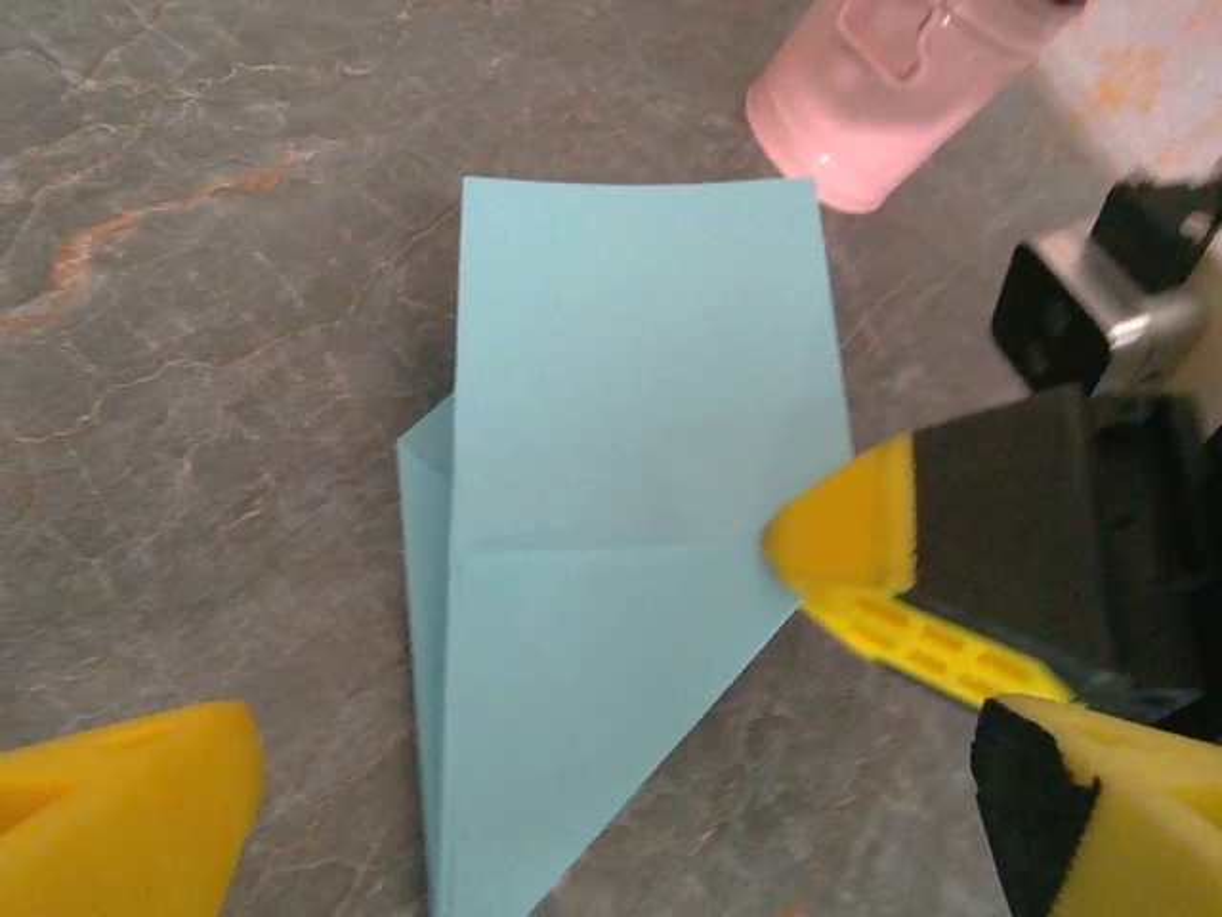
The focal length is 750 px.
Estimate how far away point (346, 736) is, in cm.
17.6
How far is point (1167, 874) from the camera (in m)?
0.06
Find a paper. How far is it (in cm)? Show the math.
Position in the image: (646, 400)
Edges: (625, 188), (625, 801)
Apparent span = 801 - 188 = 613 px
Real span ≈ 16.8 cm
Distance = focal length * real span / apparent span = 750 * 16.8 / 613 = 20.6 cm
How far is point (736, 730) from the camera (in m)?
0.22
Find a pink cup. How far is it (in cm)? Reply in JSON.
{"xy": [871, 81], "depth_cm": 31.8}
